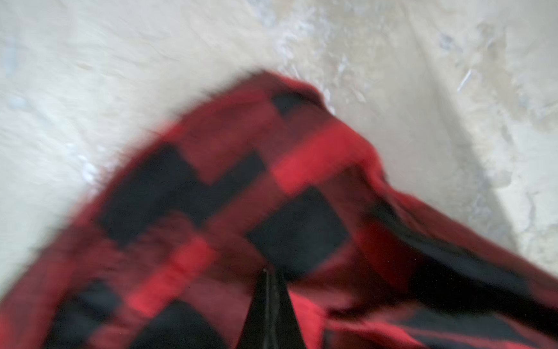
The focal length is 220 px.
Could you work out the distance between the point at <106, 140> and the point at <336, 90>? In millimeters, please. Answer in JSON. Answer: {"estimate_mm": 104}
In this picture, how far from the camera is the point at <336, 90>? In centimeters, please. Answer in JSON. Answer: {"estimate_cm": 10.1}
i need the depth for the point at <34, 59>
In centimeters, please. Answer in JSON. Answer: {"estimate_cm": 7.9}
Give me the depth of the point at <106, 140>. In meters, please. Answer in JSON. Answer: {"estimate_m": 0.088}
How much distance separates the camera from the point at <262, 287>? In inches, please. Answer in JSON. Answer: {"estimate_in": 3.3}
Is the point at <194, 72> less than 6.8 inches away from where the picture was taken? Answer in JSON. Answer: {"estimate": true}
